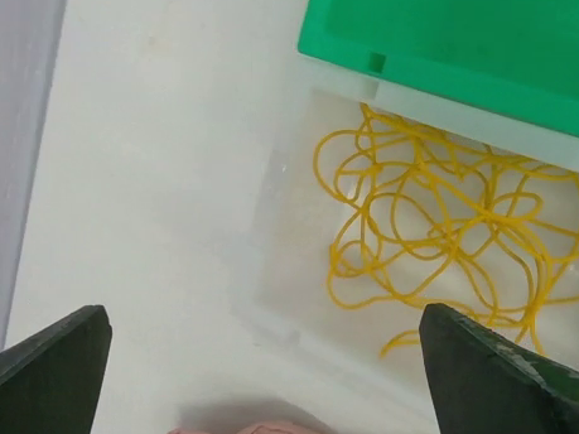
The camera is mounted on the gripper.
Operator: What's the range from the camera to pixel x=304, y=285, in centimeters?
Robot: About 27.2 cm from the camera.
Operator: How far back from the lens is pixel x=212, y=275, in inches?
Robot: It's 14.2 in away.
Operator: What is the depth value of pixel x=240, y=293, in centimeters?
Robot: Around 35.3 cm.
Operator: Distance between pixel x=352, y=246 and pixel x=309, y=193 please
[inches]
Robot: Close to 2.3 in.
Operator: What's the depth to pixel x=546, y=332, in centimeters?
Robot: I'd estimate 26.4 cm.
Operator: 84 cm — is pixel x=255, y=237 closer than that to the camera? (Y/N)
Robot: Y
